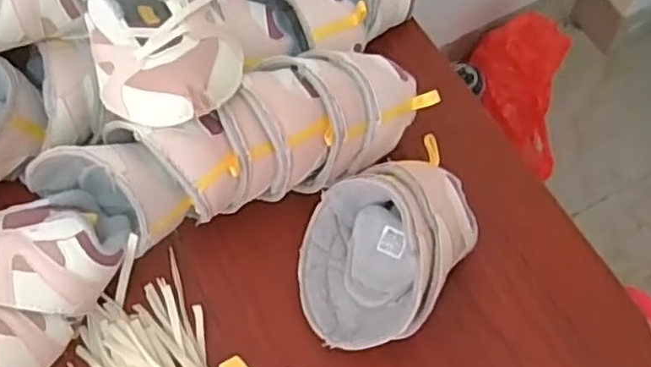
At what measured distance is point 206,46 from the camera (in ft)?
1.518

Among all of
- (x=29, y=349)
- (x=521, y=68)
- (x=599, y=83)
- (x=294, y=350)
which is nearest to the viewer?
(x=29, y=349)

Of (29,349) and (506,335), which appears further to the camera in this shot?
(506,335)

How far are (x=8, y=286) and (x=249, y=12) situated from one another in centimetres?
27.2

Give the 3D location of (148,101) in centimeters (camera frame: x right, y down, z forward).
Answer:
(-12.1, -5.6, 45.4)

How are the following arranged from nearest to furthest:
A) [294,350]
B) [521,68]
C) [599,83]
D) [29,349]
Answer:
[29,349]
[294,350]
[521,68]
[599,83]

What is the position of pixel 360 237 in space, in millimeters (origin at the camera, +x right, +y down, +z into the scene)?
(27, 42, 520)

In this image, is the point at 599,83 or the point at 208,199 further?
the point at 599,83

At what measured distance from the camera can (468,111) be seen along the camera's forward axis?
57.2 centimetres

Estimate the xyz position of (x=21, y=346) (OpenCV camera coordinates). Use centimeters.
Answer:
(-20.5, 11.0, 44.7)

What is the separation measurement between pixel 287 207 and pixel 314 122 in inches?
3.48

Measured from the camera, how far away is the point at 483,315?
1.679 feet

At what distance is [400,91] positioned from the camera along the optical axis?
0.512 m

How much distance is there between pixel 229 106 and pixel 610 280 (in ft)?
1.066

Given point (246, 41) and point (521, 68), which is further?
point (521, 68)

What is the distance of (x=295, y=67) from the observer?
49.0cm

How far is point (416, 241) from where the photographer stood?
0.457m

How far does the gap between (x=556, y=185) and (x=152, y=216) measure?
0.924 metres

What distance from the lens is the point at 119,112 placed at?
466mm

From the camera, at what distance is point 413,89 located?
519 millimetres

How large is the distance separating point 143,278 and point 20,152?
13.8 cm

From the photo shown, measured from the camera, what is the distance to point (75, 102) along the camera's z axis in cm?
52.0

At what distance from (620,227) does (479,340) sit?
2.300 ft
